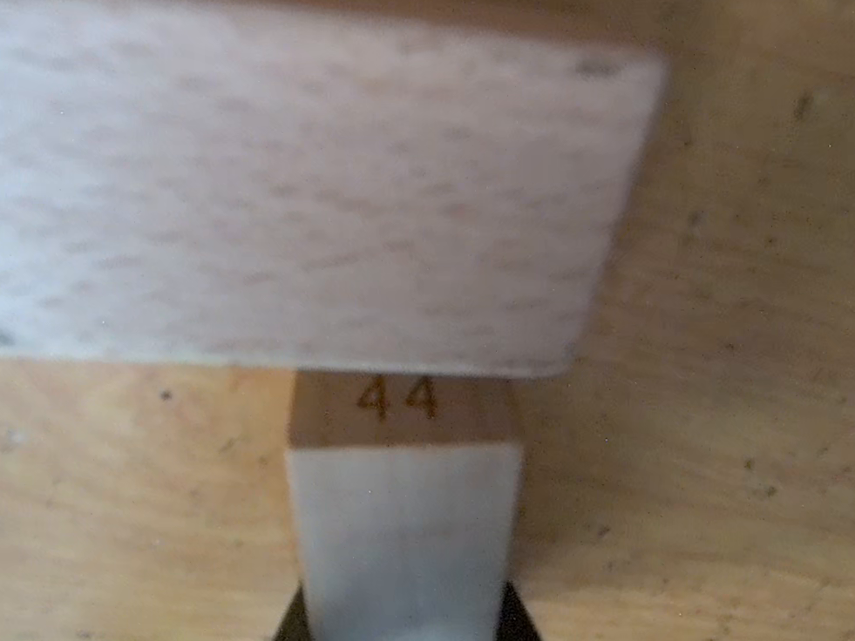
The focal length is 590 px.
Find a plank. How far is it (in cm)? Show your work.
Position in the image: (383, 611)
Opposite edges: (303, 576), (503, 584)
Span in pixels = sqrt((503 - 303)^2 + (584 - 576)^2) = 200 px
Real span ≈ 2.3 cm
Distance = focal length * real span / span in pixels = 590 * 2.3 / 200 = 6.8 cm
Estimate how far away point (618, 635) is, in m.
0.107
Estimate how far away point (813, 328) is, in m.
0.074
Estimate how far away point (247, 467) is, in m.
0.078
